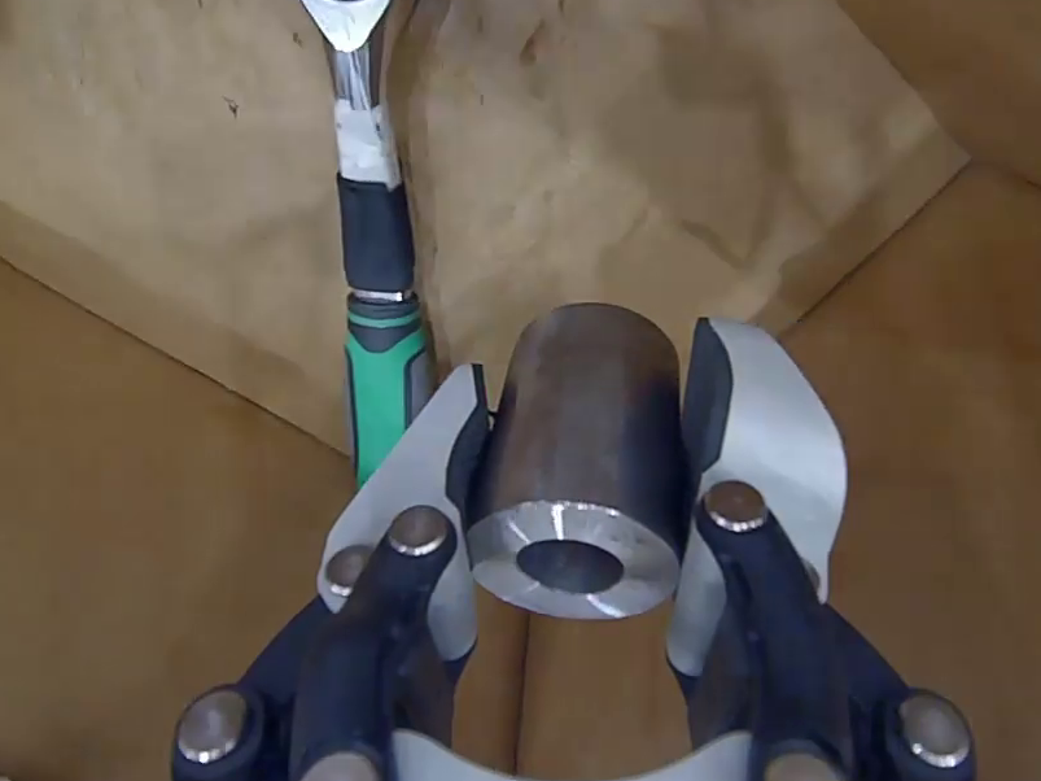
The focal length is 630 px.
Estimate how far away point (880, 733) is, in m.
0.067
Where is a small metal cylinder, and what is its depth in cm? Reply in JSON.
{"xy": [582, 479], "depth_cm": 9.6}
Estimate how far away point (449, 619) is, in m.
0.084
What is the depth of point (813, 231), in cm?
19.8
